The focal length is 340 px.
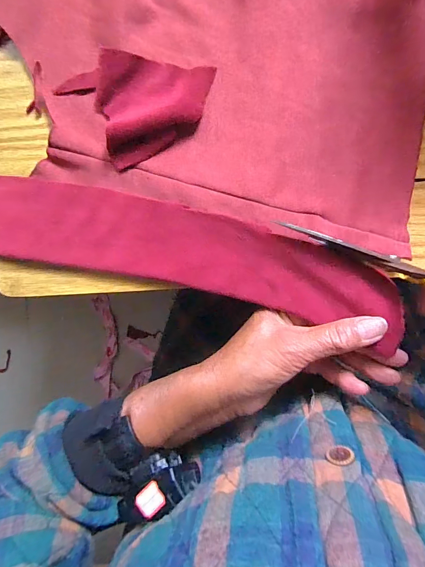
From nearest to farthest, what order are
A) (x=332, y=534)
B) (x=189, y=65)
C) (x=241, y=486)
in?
1. (x=332, y=534)
2. (x=241, y=486)
3. (x=189, y=65)

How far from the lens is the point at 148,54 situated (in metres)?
0.241

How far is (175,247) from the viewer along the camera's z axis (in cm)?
25.9

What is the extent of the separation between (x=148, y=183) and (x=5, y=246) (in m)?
0.119

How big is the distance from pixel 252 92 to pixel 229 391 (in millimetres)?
226

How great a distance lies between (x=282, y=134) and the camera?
0.831 feet

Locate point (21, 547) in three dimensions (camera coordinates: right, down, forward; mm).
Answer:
(-124, 169, 230)

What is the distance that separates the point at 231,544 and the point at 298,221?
197 millimetres

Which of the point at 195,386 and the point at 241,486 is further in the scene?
the point at 195,386

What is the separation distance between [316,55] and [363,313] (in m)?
0.197

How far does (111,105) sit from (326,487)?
290 mm

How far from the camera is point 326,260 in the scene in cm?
25.0

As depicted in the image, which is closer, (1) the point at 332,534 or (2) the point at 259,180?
(1) the point at 332,534

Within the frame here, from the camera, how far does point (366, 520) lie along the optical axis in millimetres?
183

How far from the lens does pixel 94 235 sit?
25.9cm

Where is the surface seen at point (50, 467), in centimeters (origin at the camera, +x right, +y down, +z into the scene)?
(-12.5, 14.1, 27.1)

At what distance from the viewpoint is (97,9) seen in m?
0.237

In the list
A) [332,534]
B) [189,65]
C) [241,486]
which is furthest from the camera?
[189,65]

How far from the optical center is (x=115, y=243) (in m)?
0.260

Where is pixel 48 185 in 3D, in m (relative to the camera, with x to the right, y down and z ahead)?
(-0.125, -0.075, 0.251)

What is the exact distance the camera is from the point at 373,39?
0.813 feet

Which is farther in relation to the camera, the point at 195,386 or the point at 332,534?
the point at 195,386
